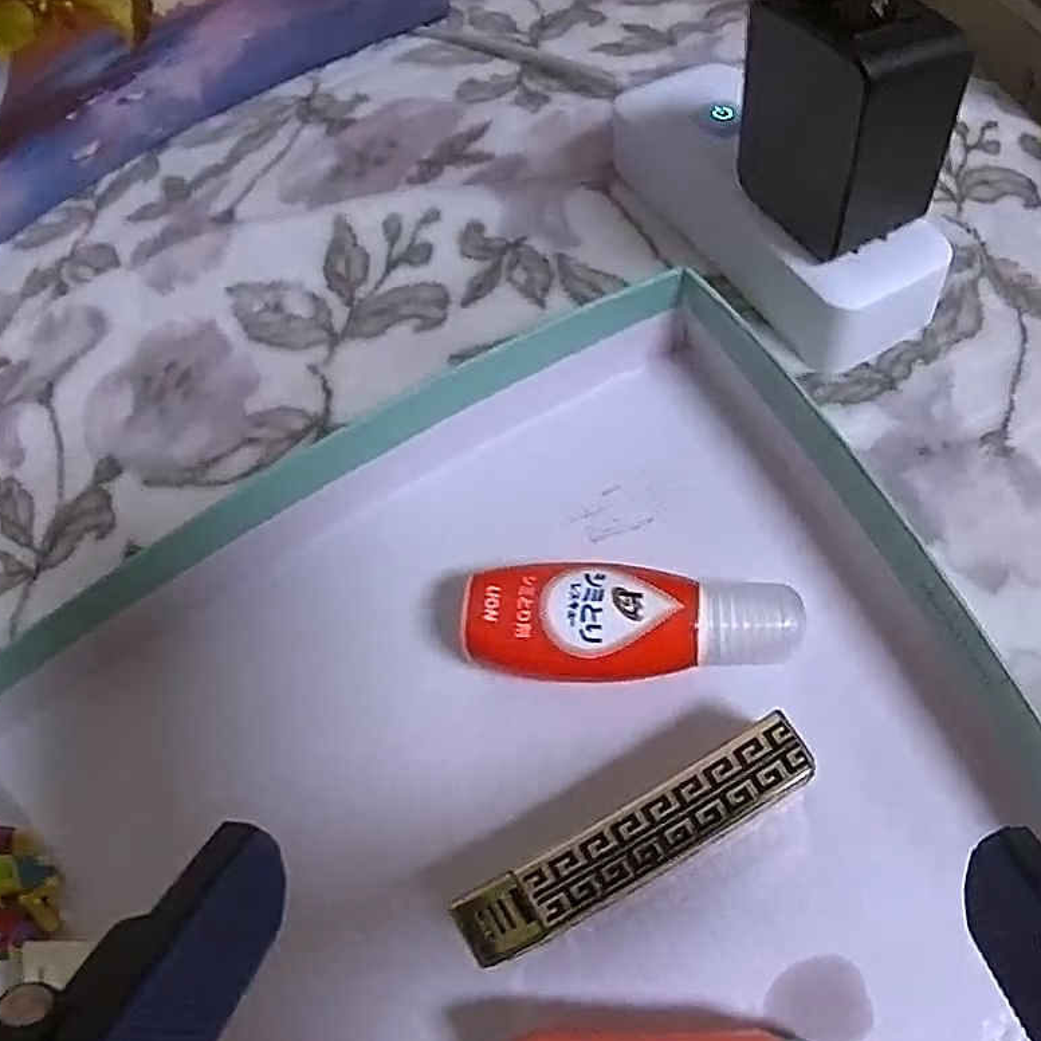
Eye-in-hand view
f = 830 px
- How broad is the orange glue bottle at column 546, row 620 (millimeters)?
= 24
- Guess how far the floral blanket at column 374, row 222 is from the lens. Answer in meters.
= 0.252
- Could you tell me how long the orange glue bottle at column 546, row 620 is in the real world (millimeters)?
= 76
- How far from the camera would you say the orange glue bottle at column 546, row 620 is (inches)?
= 7.0
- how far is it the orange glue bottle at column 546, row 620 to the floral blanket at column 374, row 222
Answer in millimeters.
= 165
